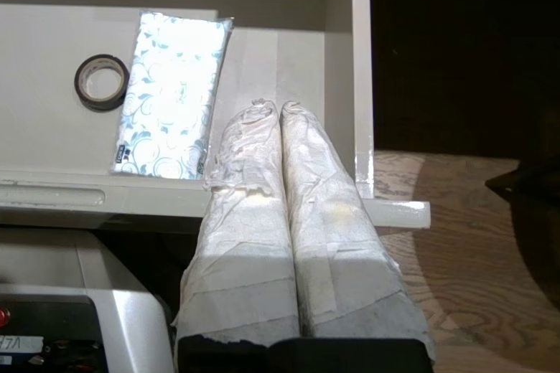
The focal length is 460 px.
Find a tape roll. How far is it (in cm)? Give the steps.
Location: (100, 62)
Opposite edges: (94, 110), (107, 55)
Size in the image = √((107 − 94)² + (110 − 55)²) = 57 px
Physical size ≈ 7.0 cm
Depth = focal length × physical size ÷ size in the image = 460 × 7.0 ÷ 57 = 56.5 cm
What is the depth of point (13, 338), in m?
0.611
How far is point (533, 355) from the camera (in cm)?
82.2
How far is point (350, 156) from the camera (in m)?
0.388
